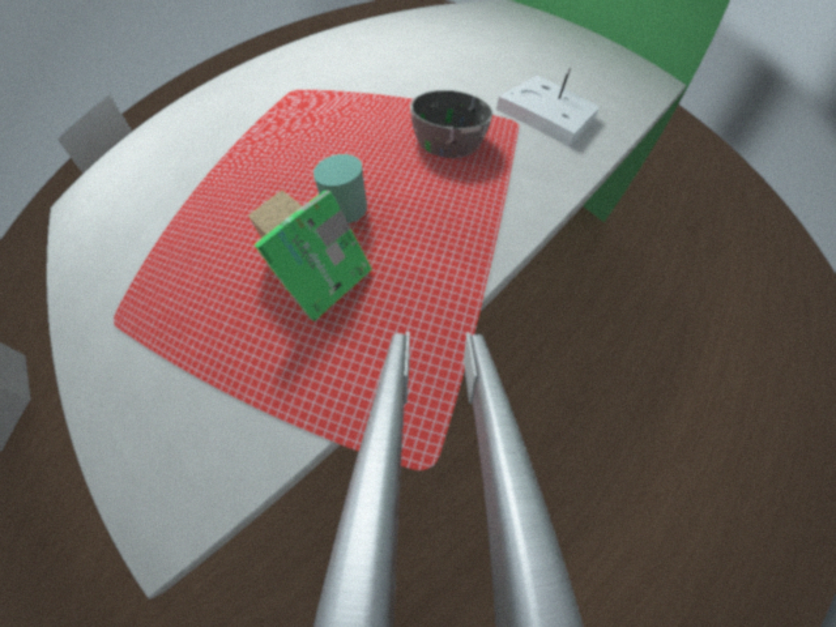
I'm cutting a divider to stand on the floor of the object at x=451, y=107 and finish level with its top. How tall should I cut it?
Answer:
2.0 in
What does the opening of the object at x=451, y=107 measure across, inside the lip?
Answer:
4.1 in
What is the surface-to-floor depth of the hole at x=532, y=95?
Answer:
0.2 in
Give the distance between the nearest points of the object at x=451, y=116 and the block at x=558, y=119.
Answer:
3.4 in
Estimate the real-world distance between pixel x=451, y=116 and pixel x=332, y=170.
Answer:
9.2 in
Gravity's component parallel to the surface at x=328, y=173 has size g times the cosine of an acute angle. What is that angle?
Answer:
90°
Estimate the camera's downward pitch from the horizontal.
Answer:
65°
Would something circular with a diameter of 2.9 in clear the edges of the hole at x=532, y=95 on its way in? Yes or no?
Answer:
no
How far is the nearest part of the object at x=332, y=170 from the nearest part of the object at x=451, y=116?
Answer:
4.2 in
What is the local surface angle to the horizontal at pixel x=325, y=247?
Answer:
63°
